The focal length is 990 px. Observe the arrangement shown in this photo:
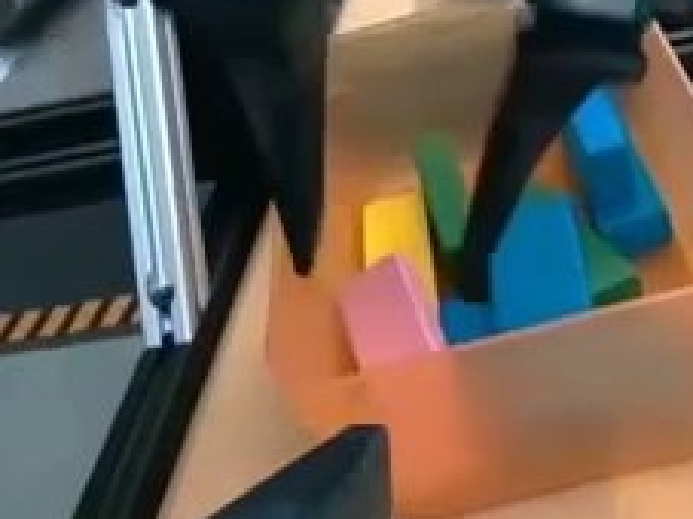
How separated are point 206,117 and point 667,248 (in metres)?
0.207

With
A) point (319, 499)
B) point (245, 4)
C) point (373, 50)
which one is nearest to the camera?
point (319, 499)

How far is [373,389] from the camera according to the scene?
23.8cm

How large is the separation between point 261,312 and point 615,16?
197 millimetres

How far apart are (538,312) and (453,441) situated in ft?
0.161

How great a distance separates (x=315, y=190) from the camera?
0.251 meters

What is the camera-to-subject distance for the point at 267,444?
0.323m

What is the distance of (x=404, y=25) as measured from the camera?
14.50 inches

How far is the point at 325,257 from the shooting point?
0.316 metres

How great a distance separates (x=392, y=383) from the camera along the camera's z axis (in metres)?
0.236

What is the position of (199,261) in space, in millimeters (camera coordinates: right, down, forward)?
(-54, 1, 391)

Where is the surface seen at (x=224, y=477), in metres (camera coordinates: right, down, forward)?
(-0.037, 0.069, 0.317)

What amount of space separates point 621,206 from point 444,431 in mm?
108

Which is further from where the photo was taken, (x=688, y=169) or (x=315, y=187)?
(x=688, y=169)

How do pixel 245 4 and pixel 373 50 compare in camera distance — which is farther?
pixel 373 50

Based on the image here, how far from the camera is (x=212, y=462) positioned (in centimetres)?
32.4

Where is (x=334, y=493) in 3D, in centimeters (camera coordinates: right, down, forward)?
(-0.1, 2.0, 8.4)

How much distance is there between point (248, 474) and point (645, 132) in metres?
0.176

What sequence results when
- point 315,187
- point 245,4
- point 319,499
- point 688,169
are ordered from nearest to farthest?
point 319,499 < point 245,4 < point 315,187 < point 688,169

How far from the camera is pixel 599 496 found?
26.0 cm

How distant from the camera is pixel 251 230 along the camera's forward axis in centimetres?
42.7
